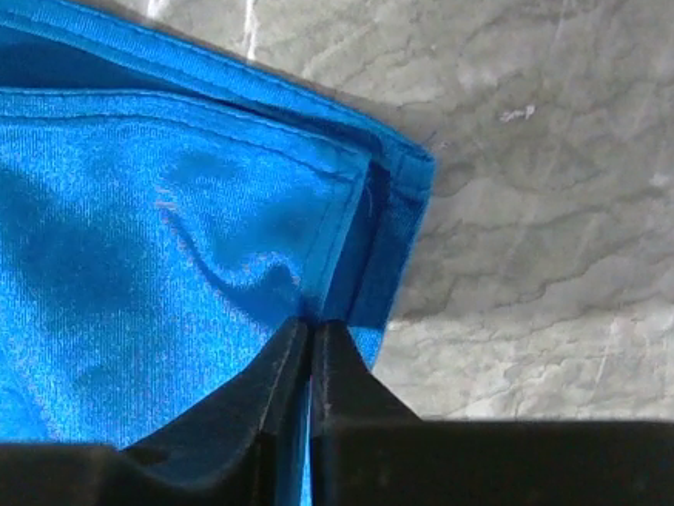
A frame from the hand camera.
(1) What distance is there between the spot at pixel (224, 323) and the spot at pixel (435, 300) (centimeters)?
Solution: 5.0 cm
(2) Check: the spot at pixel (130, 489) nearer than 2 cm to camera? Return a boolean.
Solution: false
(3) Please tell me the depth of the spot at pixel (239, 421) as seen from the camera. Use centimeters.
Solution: 8.6 cm
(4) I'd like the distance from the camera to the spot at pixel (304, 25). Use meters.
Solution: 0.133 m
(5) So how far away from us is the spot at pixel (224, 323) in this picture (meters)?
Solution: 0.159 m
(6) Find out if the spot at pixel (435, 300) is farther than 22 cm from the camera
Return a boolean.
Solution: false
